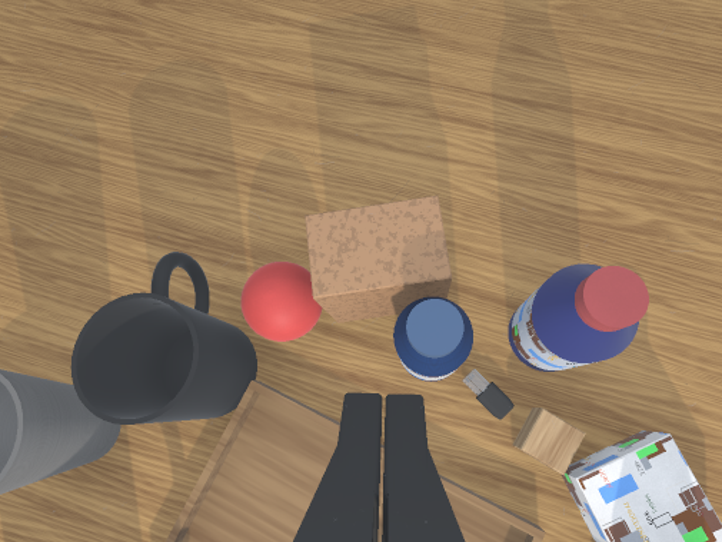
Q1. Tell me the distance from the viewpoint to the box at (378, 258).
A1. 27.0 centimetres

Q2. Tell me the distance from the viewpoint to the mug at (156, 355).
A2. 34.3 centimetres

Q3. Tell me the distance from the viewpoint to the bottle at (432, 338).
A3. 23.7 centimetres

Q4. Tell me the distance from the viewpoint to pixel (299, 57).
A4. 42.2 centimetres

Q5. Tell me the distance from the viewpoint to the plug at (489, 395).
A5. 31.2 centimetres

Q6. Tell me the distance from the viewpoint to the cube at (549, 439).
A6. 28.2 centimetres

